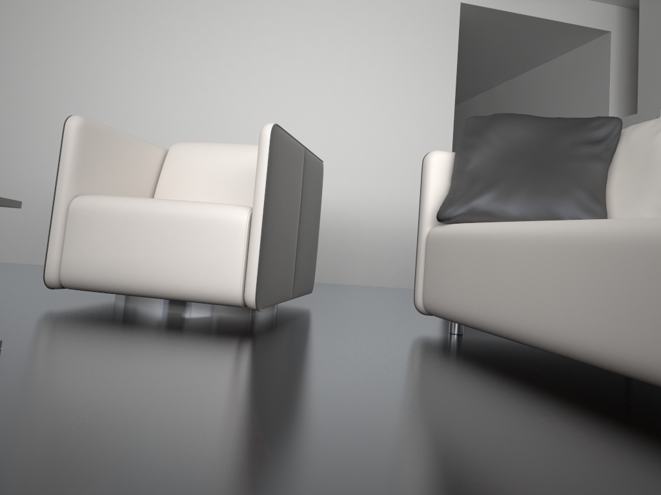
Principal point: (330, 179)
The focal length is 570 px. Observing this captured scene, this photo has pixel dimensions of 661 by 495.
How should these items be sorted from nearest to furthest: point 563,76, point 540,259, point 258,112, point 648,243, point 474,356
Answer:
point 648,243
point 540,259
point 474,356
point 258,112
point 563,76

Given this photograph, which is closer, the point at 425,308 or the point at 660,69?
the point at 425,308

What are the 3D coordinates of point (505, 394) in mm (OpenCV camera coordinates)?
(358, 441, 1166)

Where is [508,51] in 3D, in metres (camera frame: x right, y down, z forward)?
(1.72, -1.24, 5.50)

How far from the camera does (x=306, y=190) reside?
2334 millimetres

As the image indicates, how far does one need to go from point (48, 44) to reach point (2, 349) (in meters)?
3.05

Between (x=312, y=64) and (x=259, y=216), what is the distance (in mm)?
2548

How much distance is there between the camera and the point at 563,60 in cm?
543

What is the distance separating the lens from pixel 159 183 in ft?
8.24

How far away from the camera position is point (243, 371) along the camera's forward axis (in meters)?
1.18

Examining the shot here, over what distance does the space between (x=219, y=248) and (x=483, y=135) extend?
102 centimetres

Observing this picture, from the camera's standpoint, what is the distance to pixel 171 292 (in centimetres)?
183

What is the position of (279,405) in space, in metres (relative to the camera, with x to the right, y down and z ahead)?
(-0.09, 0.38, 0.96)

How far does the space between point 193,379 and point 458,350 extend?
86 centimetres

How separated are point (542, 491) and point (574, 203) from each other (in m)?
1.25

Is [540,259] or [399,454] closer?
[399,454]

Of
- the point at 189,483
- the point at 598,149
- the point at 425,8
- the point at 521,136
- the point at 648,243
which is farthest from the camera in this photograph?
the point at 425,8

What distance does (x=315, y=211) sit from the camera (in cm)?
253

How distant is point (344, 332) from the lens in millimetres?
1810

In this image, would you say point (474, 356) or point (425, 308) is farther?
point (425, 308)

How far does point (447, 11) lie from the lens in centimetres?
447

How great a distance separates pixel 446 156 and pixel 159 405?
57.9 inches

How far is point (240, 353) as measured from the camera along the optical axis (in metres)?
1.36
